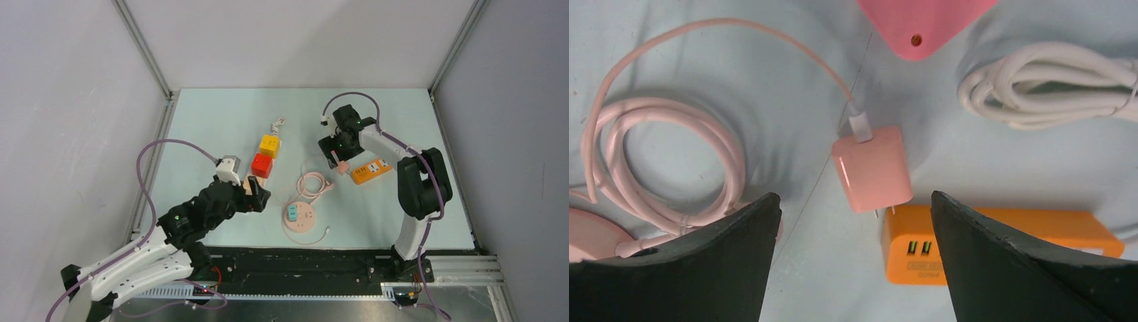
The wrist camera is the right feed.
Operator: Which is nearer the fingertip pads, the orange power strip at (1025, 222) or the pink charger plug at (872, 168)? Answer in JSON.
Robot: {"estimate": "pink charger plug"}
